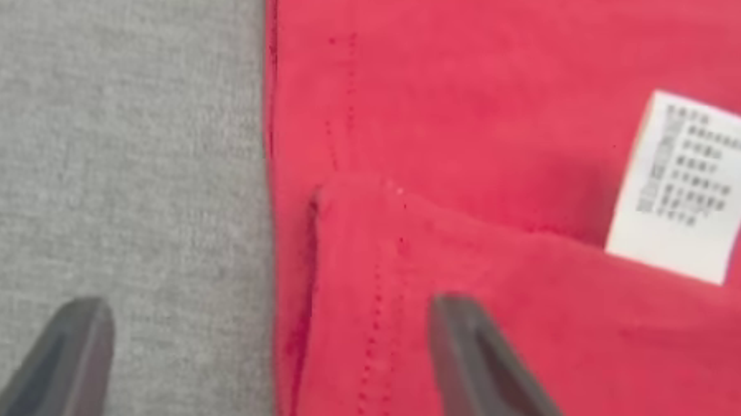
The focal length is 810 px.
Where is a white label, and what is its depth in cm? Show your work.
Position in the image: (690, 184)
Endpoints: (664, 267), (718, 108)
Apparent size = √((718 − 664)² + (267 − 108)²) = 168 px
True size ≈ 3.2 cm
Depth = focal length × true size / apparent size = 810 × 3.2 / 168 = 15.4 cm
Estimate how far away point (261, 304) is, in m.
0.154
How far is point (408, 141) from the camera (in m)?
0.172
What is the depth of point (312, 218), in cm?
15.8
